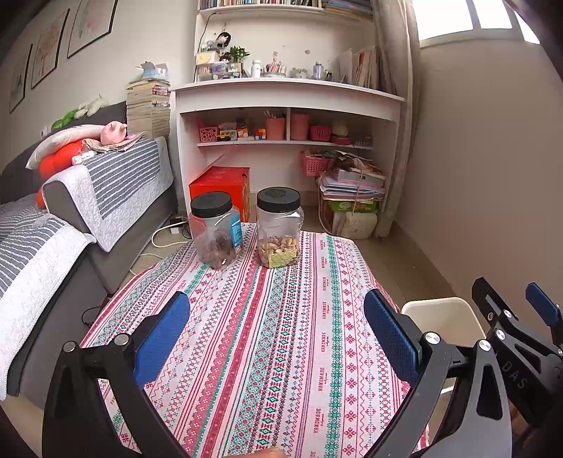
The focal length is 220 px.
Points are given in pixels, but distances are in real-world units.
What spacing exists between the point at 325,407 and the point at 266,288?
10.99 inches

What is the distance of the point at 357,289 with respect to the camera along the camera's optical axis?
44.5cm

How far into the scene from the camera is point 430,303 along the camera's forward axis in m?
0.398

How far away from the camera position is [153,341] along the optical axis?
70 millimetres

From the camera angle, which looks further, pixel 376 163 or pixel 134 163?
pixel 376 163

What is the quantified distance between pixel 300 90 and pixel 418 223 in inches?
31.87

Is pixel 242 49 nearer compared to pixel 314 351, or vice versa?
pixel 314 351

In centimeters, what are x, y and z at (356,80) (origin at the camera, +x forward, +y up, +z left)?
(88.7, 81.5, -42.0)

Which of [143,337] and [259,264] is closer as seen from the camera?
[143,337]

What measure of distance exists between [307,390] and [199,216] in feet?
1.278

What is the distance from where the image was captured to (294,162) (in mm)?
1309

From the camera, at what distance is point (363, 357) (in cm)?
30.9

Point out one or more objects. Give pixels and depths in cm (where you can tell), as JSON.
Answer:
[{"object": "sofa", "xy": [70, 218]}, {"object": "table", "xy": [267, 335], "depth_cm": 35.8}]

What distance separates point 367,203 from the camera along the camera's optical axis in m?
1.002

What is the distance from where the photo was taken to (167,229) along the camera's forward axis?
1.140 meters

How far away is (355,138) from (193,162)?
0.892 m

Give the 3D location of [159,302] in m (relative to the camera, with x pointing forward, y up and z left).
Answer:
(0.403, -0.150, 0.254)

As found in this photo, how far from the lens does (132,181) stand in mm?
775
